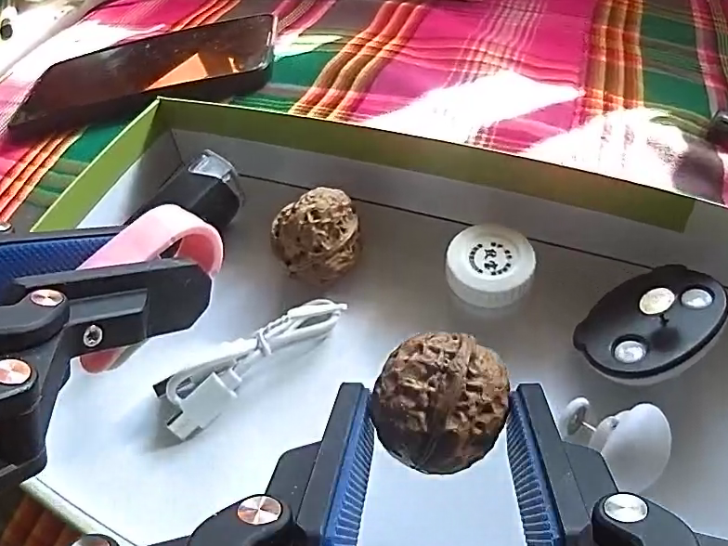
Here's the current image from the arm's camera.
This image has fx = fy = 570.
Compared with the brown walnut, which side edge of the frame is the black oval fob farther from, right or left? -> Left.
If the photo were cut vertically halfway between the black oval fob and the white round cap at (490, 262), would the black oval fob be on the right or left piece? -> Right.
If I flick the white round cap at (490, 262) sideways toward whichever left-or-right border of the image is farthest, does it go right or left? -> Left.
